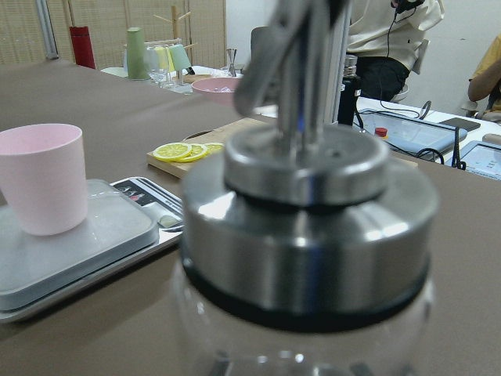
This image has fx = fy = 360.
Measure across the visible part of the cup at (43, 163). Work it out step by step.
Real size ~ 10.2 cm
Edges: (43, 124), (43, 235)
Size in pixels = 235 - 124 = 111 px
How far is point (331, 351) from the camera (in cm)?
22.6
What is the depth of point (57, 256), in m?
0.30
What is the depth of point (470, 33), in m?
2.00
